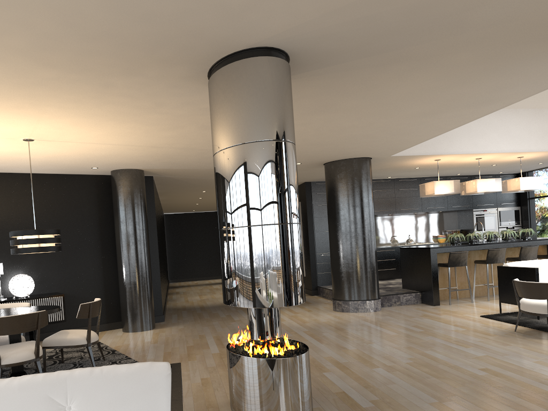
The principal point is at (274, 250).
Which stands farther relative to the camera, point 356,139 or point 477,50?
point 356,139

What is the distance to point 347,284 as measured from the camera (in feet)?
27.8

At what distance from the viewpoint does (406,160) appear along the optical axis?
898 centimetres

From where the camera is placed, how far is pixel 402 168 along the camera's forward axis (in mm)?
10148

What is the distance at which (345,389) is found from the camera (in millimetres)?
4216

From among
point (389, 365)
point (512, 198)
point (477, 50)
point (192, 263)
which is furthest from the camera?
point (192, 263)

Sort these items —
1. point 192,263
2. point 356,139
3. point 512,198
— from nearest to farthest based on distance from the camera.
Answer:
point 356,139 → point 512,198 → point 192,263

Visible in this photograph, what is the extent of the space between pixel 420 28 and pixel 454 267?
6.86 meters

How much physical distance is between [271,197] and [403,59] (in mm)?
1603

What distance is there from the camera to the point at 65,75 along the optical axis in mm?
3603

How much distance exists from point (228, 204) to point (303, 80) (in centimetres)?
139

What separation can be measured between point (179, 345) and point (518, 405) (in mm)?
4375

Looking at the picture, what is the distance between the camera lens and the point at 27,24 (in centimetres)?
278

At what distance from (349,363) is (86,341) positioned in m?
3.02

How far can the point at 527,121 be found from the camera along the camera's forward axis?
8963 mm

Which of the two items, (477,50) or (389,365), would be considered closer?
(477,50)

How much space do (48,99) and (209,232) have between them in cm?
1488

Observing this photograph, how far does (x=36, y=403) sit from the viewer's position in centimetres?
219

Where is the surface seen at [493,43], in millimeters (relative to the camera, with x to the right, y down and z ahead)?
(1650, -1556, 3548)

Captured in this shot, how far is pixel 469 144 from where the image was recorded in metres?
8.70

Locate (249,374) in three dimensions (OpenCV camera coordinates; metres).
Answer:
(-0.18, 0.91, 3.47)

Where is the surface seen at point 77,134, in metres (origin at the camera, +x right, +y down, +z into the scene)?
(-2.25, -1.33, 5.41)

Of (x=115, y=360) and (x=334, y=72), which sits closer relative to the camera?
(x=334, y=72)
